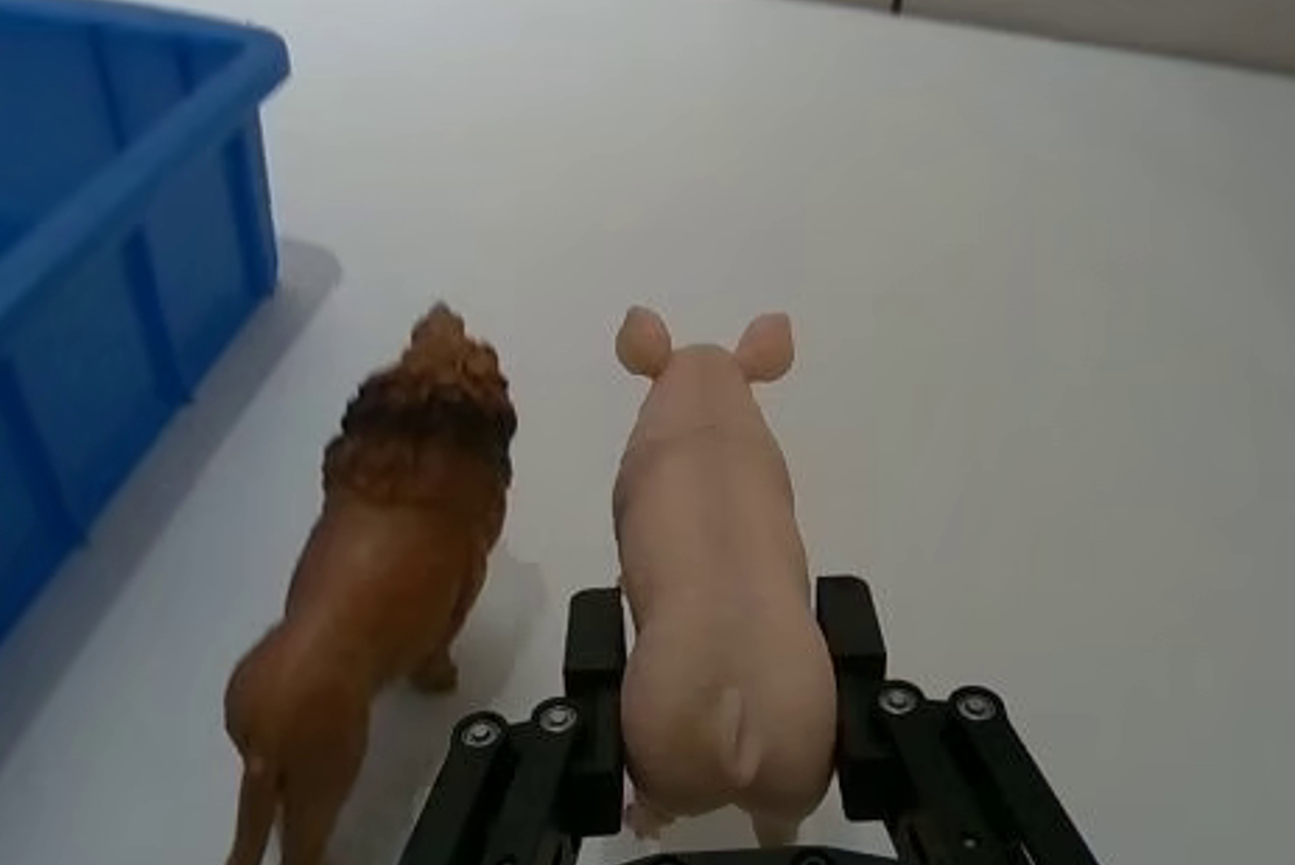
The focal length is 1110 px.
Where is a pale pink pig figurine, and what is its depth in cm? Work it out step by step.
Position in the image: (709, 564)
Edges: (622, 581), (809, 573)
Size in the image = √((809 − 622)² + (581 − 573)²) = 187 px
Physical size ≈ 2.8 cm
Depth = focal length × physical size ÷ size in the image = 1110 × 2.8 ÷ 187 = 16.6 cm
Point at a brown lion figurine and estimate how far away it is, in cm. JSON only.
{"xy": [373, 606], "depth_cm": 18.1}
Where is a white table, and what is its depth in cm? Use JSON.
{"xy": [1198, 370], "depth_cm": 33.4}
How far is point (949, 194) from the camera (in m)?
0.40
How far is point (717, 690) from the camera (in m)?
0.15
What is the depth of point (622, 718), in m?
0.15
